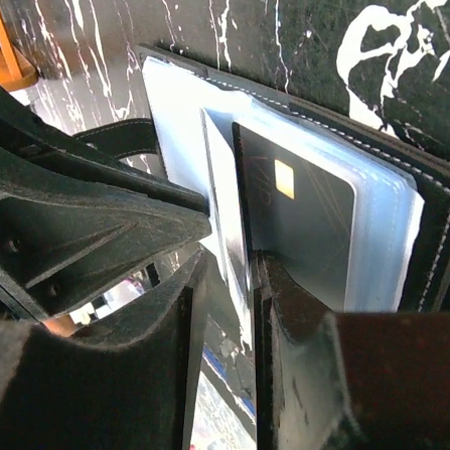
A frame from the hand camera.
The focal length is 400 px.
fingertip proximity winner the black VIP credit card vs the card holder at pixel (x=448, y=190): The black VIP credit card.
